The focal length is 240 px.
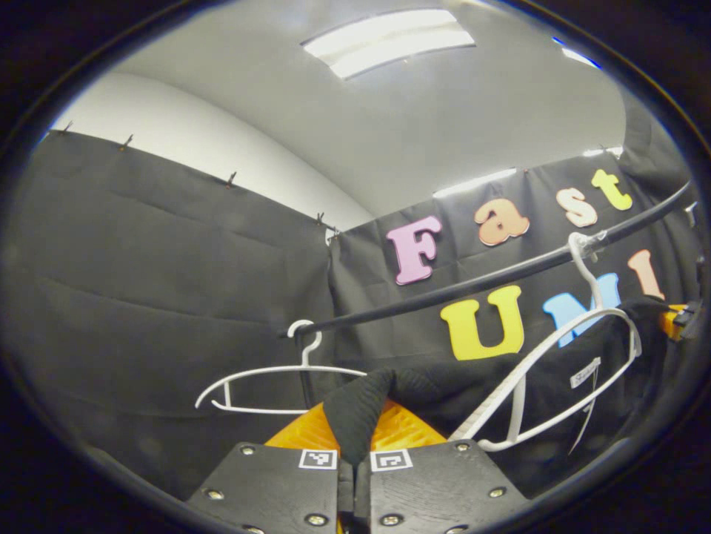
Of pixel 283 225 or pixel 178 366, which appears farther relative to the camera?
pixel 283 225

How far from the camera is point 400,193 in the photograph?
9.090 ft

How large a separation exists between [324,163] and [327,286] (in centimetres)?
166.5

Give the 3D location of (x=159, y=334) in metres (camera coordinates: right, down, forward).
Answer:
(-0.592, 0.228, 0.505)

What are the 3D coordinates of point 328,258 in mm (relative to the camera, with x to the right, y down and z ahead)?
(-163, -58, 1420)

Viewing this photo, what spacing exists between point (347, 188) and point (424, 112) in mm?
1326

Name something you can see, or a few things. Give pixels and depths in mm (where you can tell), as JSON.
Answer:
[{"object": "white hanger", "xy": [546, 386]}, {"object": "black rail", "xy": [472, 285], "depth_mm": 249}, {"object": "garment", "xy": [398, 389]}]

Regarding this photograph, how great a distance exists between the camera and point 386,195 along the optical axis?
2788mm

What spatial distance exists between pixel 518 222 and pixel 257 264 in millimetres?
1192

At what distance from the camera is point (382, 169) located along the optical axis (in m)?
2.401

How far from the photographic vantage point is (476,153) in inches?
82.72

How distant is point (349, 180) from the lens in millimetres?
2522

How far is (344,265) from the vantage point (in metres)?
1.339

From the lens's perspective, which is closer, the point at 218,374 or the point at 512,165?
the point at 218,374

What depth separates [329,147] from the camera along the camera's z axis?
6.845ft

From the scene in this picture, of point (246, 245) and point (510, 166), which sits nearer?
point (246, 245)

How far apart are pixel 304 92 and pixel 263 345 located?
213.7 cm

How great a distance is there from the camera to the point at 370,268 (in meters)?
1.237
